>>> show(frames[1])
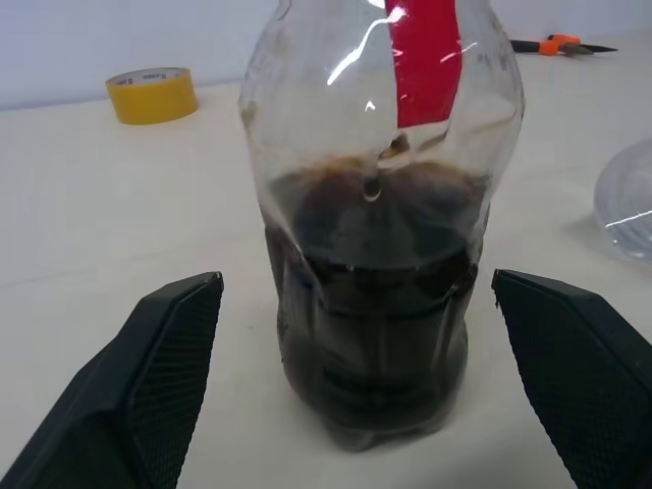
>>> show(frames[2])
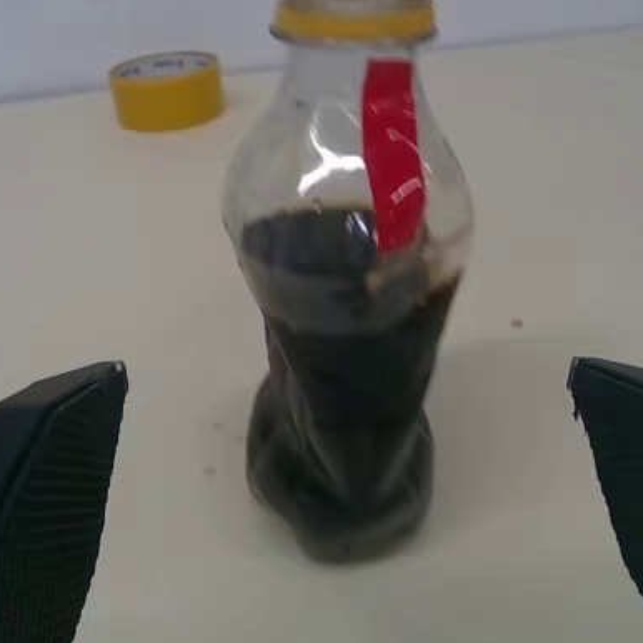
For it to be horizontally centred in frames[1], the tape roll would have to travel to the right.
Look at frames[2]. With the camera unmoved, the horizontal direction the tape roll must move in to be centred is right.
